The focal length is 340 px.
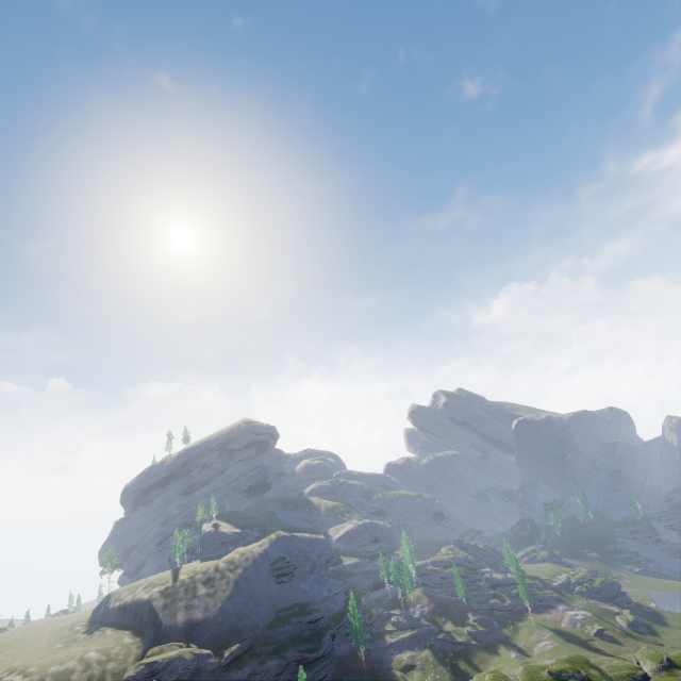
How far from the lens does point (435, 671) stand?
77500 millimetres

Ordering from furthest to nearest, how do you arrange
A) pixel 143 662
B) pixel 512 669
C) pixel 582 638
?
pixel 582 638
pixel 512 669
pixel 143 662

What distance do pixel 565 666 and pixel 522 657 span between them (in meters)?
46.2

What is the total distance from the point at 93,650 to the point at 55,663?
6020 millimetres

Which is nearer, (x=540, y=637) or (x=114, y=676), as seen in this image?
(x=114, y=676)

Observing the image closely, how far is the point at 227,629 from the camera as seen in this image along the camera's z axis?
79188 mm

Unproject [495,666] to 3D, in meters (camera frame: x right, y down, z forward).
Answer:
(34.22, 72.08, 75.25)

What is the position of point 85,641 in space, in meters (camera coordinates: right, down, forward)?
(-56.97, 67.20, 76.12)

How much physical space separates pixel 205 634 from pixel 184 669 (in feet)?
35.0

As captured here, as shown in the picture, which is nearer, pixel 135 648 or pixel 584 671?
pixel 584 671

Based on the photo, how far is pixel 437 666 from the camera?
78562 mm

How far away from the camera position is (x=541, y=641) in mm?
78375

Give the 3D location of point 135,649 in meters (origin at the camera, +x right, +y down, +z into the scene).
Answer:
(-43.73, 65.99, 72.69)

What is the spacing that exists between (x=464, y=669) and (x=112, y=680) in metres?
73.4

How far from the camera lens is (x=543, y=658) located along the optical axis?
72.9 meters

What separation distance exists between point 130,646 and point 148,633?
3.82 metres

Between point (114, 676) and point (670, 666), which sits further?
point (114, 676)

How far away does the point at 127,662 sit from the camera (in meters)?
69.6

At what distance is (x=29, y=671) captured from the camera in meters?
65.8

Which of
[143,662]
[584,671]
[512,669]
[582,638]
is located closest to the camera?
[584,671]

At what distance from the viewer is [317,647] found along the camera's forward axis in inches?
3093

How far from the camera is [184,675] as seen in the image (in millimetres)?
65938

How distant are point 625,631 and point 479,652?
3457 centimetres
